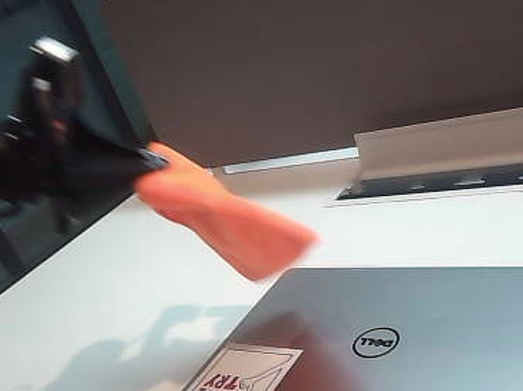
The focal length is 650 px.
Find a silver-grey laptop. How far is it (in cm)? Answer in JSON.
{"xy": [446, 377], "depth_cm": 48.2}
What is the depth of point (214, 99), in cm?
107.1
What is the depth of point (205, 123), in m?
1.118
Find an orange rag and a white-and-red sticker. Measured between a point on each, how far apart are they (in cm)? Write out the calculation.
Orange rag: pixel (255, 238), depth ≈ 53.6 cm
White-and-red sticker: pixel (242, 374), depth ≈ 58.2 cm
Offset across the image ≈ 12.1 cm
Depth offset = 58.2 - 53.6 = 4.6 cm
Total distance = √(offset across the image² + depth offset²) = √(12.1² + 4.6²) = 12.9 cm
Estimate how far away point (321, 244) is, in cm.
79.9
